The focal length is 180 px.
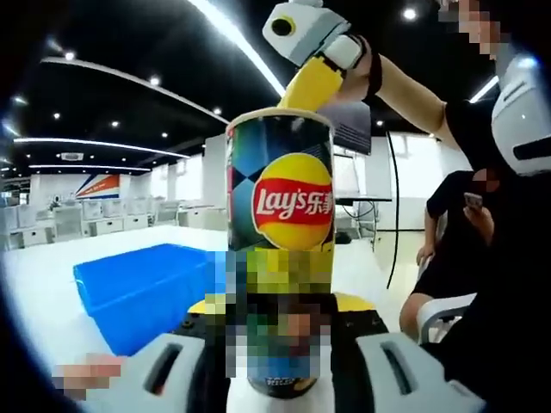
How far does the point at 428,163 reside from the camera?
342.3cm

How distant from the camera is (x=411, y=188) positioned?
3.665 meters

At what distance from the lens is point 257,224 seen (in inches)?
3.35

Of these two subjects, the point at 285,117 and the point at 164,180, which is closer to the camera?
the point at 285,117

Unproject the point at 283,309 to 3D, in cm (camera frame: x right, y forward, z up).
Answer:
(0.1, 8.1, -5.0)

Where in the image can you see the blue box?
[138,288]

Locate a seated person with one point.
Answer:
(456, 249)

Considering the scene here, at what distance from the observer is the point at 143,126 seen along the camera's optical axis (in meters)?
3.034

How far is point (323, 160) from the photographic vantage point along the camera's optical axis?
88 millimetres

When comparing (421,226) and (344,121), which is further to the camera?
(421,226)

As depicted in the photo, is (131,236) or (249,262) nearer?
(249,262)

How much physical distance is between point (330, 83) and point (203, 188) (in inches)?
194.24

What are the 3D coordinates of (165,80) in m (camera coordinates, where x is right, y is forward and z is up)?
(-1.867, 1.901, 2.067)

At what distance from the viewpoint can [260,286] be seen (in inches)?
3.24

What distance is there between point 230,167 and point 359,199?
0.695 metres

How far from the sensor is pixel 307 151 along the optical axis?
0.083 meters

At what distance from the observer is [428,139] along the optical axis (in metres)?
3.360

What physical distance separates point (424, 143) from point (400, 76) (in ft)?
16.547

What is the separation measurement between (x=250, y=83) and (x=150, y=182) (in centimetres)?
478.4
